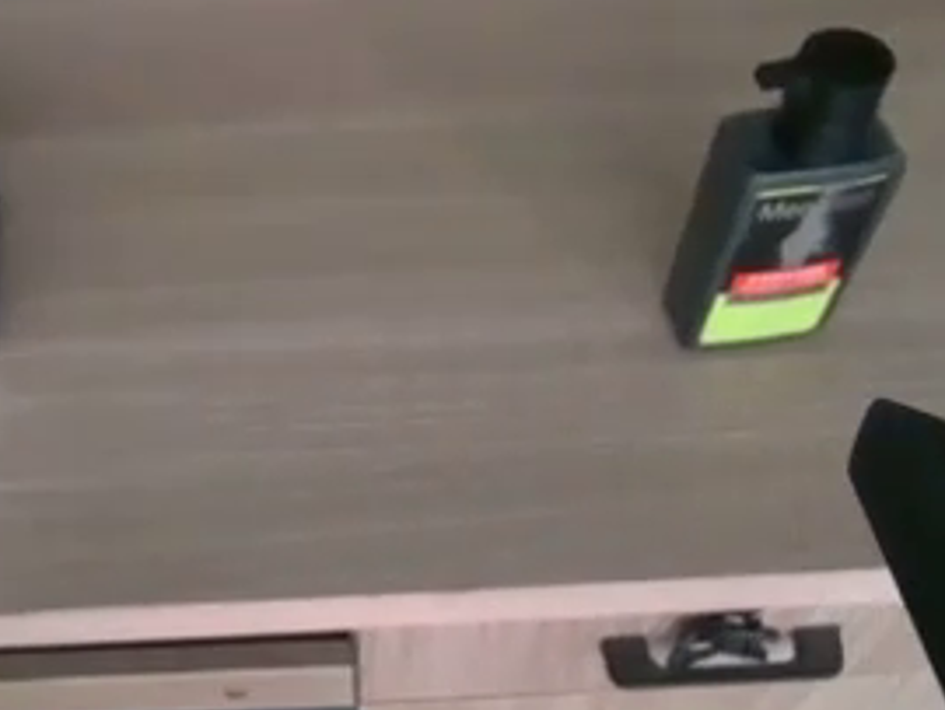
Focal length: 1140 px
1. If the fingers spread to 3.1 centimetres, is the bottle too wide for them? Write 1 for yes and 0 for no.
1
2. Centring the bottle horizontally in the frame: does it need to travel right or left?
left
